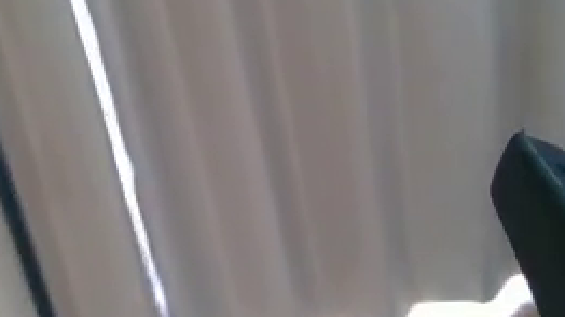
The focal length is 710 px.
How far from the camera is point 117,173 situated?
1070 mm

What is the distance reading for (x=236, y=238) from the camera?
1146 millimetres

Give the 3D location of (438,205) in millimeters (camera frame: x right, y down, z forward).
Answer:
(250, 79, 1212)

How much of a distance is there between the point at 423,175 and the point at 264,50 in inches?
13.35

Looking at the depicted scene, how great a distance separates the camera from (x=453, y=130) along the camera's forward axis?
1.18 m

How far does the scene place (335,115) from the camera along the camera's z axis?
1.12m

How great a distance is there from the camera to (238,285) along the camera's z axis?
1.17m

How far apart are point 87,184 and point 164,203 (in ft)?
0.41

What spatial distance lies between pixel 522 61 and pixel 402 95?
0.20 meters

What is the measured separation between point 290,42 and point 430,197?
0.36 meters

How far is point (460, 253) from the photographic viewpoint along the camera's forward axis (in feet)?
4.11

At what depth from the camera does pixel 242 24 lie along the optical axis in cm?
104.7

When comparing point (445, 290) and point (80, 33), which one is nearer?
point (80, 33)

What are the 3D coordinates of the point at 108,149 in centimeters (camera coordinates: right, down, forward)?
(-26.6, -1.4, 105.3)

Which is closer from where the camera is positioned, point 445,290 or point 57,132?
point 57,132

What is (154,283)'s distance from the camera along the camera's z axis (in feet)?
3.77

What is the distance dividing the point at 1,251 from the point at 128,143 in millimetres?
264

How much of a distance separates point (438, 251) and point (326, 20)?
0.44 metres

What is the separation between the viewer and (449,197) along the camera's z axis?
1212 millimetres

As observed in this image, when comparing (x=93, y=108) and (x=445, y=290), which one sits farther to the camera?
(x=445, y=290)

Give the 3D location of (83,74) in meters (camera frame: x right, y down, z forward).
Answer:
(-0.292, -0.123, 1.006)
